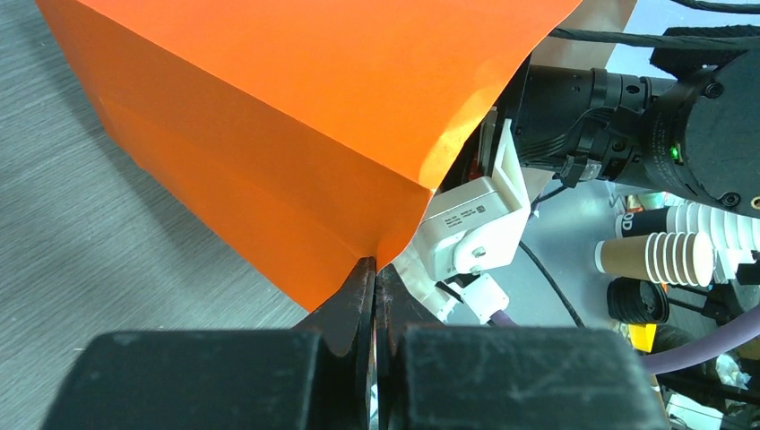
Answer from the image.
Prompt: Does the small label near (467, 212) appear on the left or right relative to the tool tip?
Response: Right

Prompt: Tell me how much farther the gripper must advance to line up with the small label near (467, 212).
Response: About 2.7 centimeters

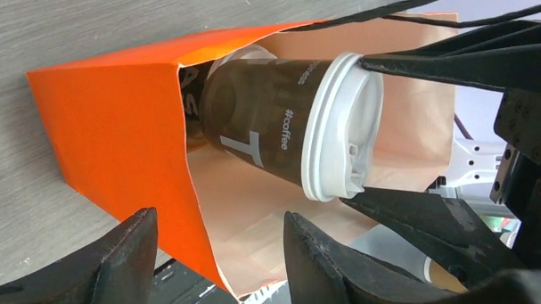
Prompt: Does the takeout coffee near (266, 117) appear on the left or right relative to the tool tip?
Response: Right

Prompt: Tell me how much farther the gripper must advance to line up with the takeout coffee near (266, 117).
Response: About 8.0 centimeters

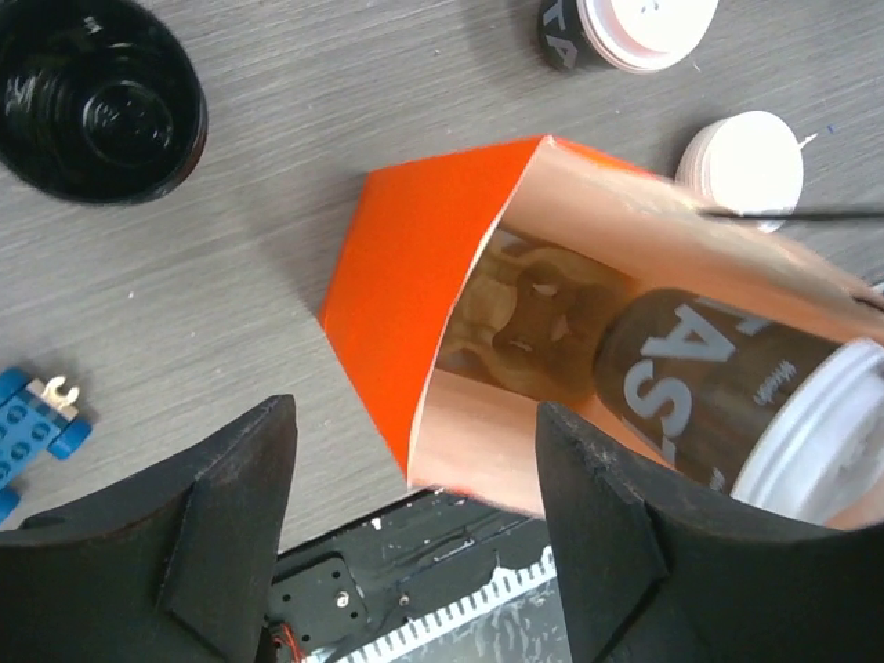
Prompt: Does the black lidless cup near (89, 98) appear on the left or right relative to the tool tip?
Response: Left

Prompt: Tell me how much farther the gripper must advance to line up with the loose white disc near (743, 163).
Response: About 30.0 centimeters

